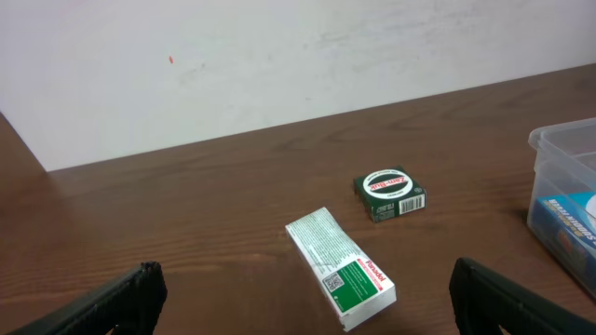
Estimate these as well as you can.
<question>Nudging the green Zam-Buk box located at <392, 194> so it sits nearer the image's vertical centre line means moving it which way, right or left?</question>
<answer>Left.</answer>
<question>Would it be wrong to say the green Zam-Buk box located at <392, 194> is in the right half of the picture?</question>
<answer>No.</answer>
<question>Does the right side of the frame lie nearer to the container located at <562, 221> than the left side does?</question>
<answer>Yes.</answer>
